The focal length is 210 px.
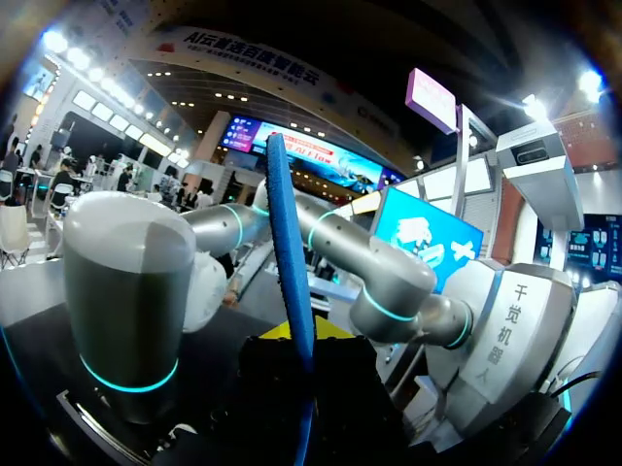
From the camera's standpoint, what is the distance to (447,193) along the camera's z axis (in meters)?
2.845

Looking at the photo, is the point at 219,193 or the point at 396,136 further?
the point at 219,193

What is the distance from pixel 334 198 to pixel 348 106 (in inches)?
127.95

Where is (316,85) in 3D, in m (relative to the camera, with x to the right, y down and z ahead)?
(0.194, -4.325, 4.693)

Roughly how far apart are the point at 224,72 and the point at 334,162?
4.742m

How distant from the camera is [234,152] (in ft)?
22.495

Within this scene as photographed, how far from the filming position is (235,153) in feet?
22.547

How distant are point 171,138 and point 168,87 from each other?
2106 mm

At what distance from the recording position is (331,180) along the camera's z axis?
22.387 feet

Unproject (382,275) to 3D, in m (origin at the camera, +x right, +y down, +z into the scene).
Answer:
(0.127, 0.065, 0.338)

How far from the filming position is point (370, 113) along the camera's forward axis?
5.133 metres

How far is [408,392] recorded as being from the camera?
1508mm

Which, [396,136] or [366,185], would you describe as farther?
[366,185]

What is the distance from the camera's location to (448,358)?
14.35 inches

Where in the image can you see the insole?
(289, 273)

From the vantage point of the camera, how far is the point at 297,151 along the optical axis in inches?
260.58

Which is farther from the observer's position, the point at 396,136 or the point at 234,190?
the point at 234,190

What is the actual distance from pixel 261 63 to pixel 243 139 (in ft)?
9.803
